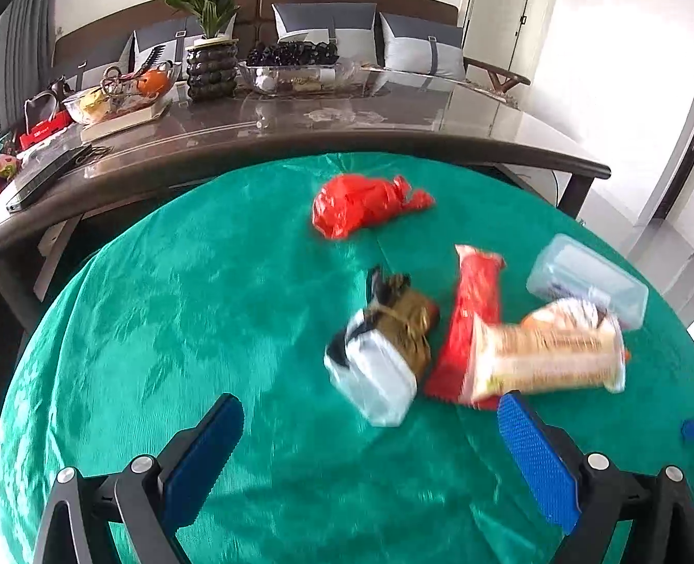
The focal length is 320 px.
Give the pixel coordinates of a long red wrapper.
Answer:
(468, 321)

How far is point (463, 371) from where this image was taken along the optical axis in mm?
150

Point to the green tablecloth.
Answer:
(191, 326)

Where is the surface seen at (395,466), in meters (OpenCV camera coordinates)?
(0.021, 0.085, 0.128)

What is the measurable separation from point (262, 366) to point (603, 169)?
0.81 meters

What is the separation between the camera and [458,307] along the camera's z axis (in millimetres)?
179

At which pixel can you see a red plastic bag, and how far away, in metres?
(362,204), 0.239 metres

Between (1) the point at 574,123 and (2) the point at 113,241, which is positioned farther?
(1) the point at 574,123

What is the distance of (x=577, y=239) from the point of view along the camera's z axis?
11.91 inches

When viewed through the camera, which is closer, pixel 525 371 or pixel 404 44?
pixel 525 371

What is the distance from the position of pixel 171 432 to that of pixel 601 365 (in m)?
0.23

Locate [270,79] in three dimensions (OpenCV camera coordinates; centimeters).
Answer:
(-14.1, -35.8, 46.6)

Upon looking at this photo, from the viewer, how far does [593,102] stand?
1603mm

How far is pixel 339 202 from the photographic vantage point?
23.1cm

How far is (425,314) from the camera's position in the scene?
172 mm

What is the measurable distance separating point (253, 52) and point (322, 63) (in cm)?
13.0

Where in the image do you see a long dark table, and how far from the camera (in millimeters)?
(320, 130), 355 millimeters

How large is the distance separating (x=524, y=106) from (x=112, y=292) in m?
3.19

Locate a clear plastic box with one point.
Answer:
[586,280]

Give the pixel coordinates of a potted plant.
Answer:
(212, 63)

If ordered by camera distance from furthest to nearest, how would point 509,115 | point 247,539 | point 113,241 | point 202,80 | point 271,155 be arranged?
1. point 509,115
2. point 202,80
3. point 271,155
4. point 113,241
5. point 247,539

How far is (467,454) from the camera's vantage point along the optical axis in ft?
0.43

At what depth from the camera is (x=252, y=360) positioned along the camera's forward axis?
16.6 centimetres
